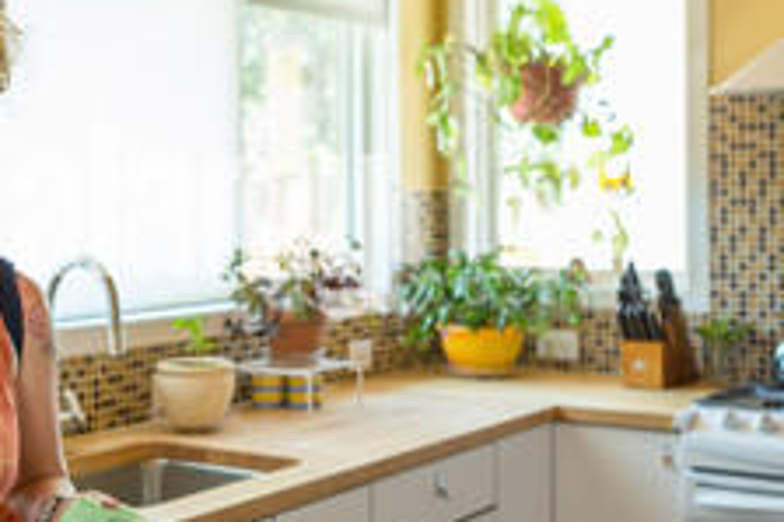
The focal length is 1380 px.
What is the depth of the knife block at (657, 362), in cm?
349.0
